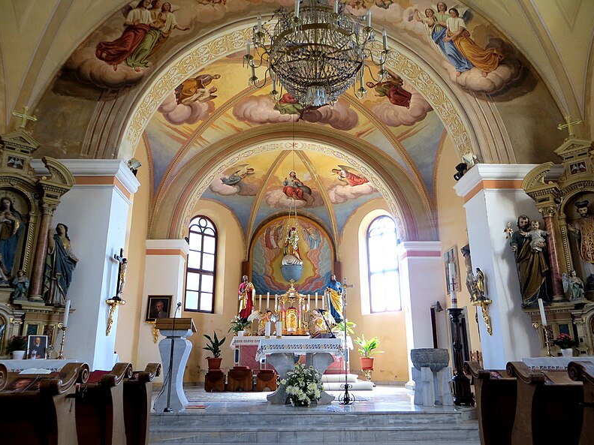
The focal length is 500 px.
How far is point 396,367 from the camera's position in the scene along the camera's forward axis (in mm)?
13174

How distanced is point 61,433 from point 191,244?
39.9 ft

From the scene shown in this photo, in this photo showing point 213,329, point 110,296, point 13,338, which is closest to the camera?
point 13,338

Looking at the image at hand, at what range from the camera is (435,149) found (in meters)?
11.8

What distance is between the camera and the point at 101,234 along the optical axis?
7.43 meters

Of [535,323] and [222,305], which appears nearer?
[535,323]

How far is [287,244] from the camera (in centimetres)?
1361

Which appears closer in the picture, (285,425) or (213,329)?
(285,425)

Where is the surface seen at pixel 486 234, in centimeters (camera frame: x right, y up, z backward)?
(293, -19, -764)

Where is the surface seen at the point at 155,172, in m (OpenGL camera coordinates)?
(-3.45, 1.23, -12.09)

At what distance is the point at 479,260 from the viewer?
7.87 m

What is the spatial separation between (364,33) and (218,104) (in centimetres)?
595

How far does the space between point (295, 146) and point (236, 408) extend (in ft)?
24.7

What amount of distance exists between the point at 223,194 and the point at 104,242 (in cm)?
777

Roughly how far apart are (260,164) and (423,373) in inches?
343

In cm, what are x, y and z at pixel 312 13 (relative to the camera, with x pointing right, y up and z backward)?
(18, 237, -563)

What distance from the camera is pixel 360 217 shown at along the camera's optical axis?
51.1 ft

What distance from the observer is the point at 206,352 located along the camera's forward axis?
1359 cm

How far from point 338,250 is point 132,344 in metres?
6.92

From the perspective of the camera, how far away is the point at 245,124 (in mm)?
12464

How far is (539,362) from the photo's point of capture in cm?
618

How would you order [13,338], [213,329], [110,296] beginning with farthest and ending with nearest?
[213,329]
[110,296]
[13,338]
